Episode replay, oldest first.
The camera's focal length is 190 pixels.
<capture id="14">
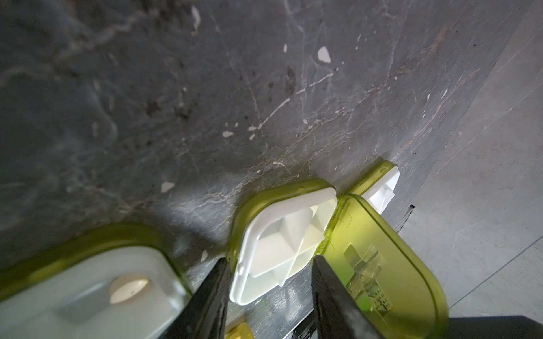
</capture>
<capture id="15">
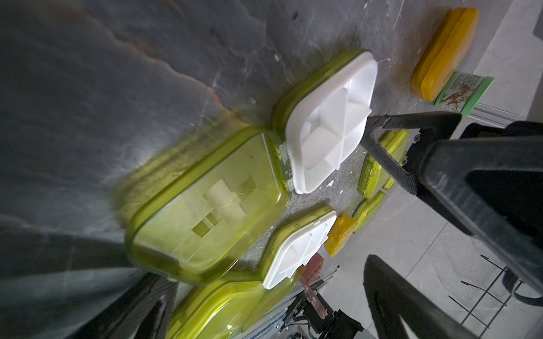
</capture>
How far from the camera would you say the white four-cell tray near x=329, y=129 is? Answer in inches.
around 4.2 inches
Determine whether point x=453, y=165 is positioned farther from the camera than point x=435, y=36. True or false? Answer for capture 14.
true
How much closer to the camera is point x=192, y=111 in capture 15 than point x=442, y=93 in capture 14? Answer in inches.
5.3 inches
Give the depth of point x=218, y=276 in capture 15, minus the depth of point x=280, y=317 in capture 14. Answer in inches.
-4.2 inches
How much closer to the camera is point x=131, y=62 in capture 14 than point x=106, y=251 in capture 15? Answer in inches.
0.9 inches
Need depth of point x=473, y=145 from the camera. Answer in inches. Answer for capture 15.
around 2.7 inches
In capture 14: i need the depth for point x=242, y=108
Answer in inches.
around 2.7 inches
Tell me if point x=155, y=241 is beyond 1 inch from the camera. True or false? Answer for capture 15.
true
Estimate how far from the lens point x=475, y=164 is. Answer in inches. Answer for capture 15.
around 2.7 inches
